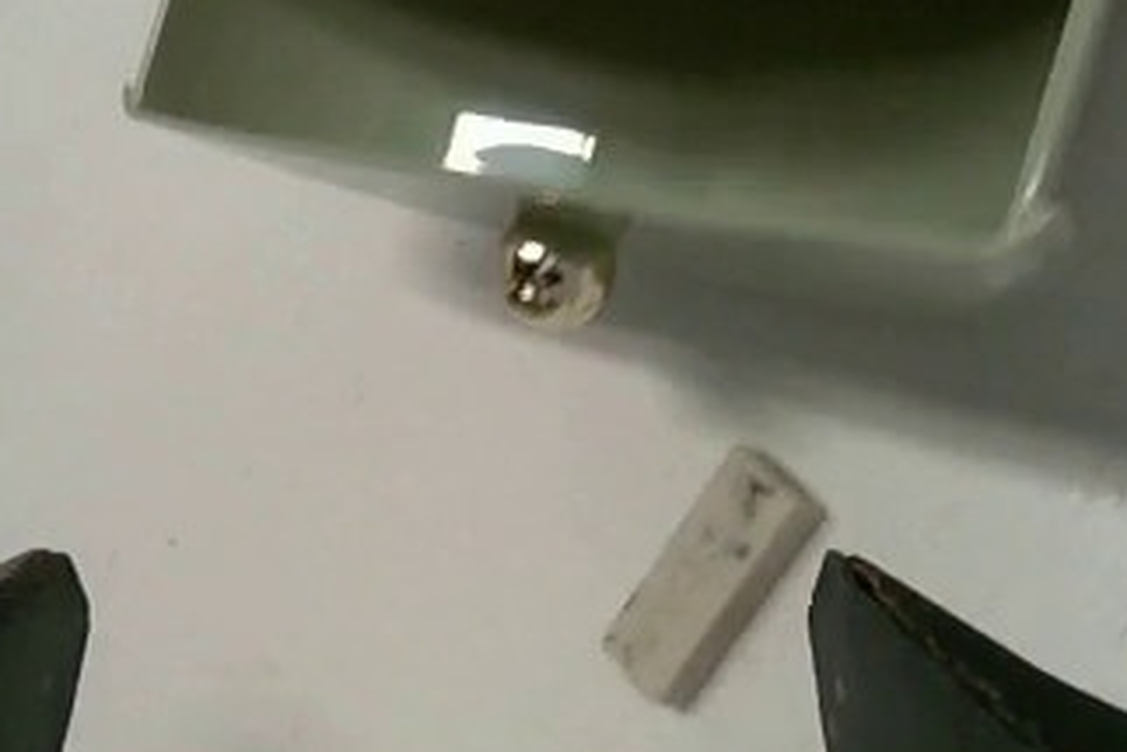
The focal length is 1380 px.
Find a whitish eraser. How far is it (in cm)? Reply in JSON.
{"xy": [719, 578], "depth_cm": 27.6}
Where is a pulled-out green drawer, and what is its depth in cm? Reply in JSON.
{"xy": [610, 5], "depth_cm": 21.5}
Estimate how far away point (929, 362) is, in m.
0.262
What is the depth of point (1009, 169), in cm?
15.8
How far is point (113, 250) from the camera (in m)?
0.513
